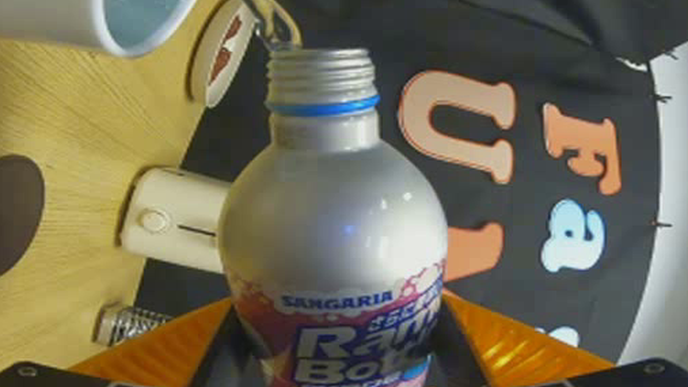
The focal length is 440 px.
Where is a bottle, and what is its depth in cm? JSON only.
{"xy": [333, 234], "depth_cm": 10.0}
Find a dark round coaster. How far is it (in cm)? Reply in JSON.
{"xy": [0, 200], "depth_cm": 23.0}
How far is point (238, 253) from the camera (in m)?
0.109
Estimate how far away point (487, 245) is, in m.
0.930
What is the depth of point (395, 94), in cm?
100.2
